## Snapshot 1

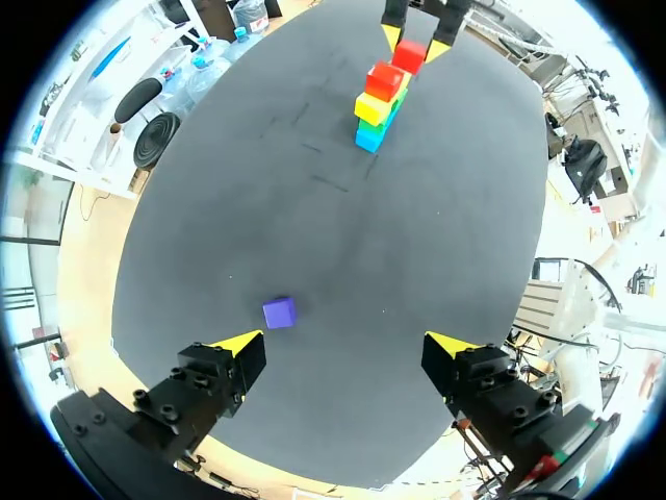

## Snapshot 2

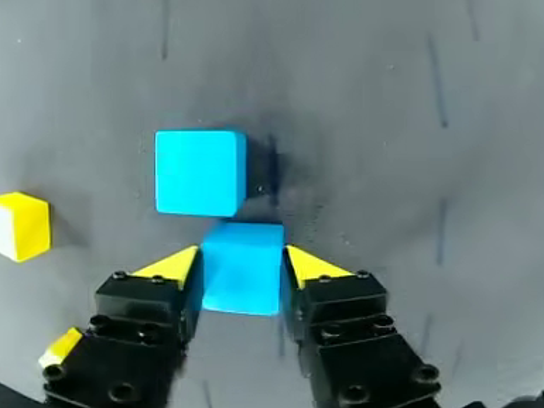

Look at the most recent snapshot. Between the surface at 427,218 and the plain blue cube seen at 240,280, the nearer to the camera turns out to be the plain blue cube seen at 240,280.
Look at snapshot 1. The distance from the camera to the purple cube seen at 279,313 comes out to 24 cm.
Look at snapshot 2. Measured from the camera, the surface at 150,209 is 13 cm away.
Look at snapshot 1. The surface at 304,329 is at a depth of 27 cm.
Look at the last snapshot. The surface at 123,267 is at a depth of 14 cm.
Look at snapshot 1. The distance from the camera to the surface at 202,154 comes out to 26 cm.
